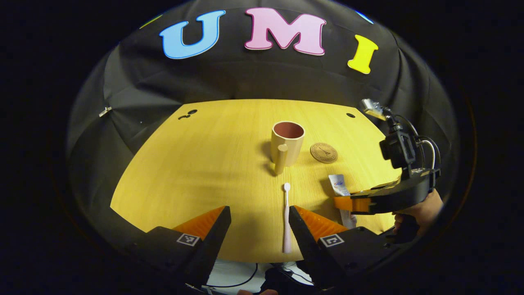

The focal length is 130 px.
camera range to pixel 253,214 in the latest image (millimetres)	244
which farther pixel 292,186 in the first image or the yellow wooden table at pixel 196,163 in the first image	yellow wooden table at pixel 196,163 in the first image
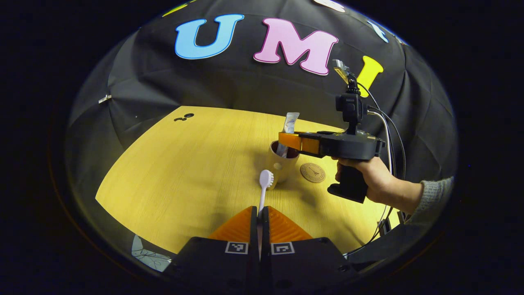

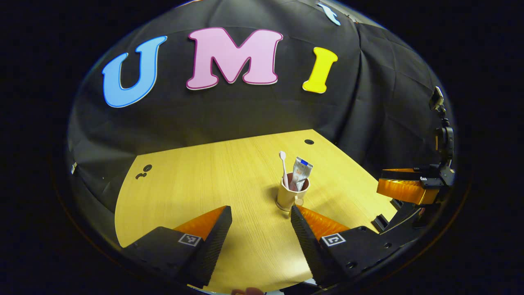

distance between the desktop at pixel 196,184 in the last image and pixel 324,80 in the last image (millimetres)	781
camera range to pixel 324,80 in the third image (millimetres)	522
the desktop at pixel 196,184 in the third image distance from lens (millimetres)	412
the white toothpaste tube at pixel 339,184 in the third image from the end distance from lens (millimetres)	263
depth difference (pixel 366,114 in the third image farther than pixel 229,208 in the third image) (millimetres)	495
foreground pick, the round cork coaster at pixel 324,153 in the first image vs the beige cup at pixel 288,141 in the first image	beige cup
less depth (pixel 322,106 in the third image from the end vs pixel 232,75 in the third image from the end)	pixel 232,75 in the third image from the end
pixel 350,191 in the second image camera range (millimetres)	173
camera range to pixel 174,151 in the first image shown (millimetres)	372
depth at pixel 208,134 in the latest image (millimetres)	577
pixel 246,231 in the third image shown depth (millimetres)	287
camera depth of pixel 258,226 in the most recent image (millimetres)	304
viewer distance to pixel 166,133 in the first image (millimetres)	446
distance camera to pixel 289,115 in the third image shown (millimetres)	634
